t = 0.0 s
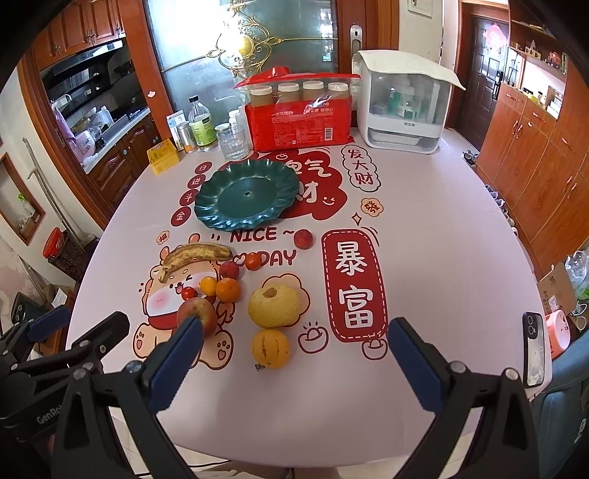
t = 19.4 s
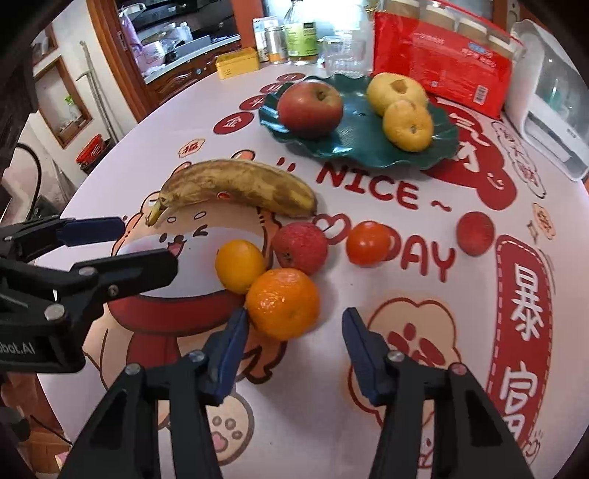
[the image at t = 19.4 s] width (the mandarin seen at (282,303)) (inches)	1.5
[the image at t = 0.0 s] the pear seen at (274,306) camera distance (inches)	11.1
